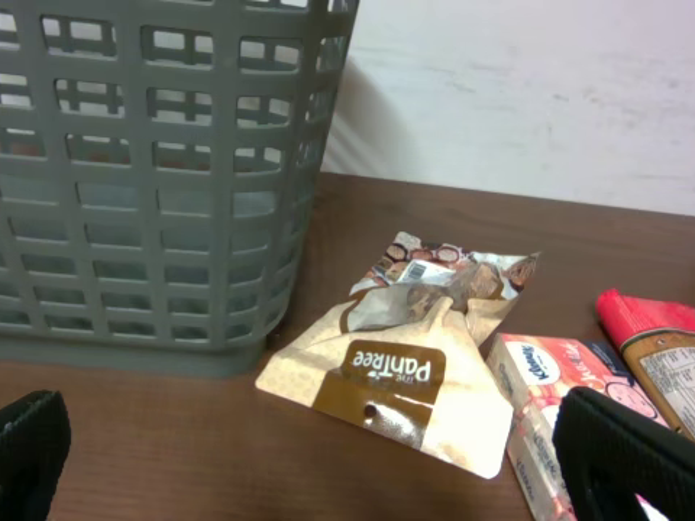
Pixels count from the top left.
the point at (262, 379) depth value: 0.31 meters
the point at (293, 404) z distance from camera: 0.30 meters
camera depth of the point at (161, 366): 0.29 meters
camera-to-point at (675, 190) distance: 0.64 meters
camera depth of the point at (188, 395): 0.29 meters
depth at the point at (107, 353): 0.27 meters
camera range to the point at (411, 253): 0.47 meters
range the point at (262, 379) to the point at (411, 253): 0.21 meters
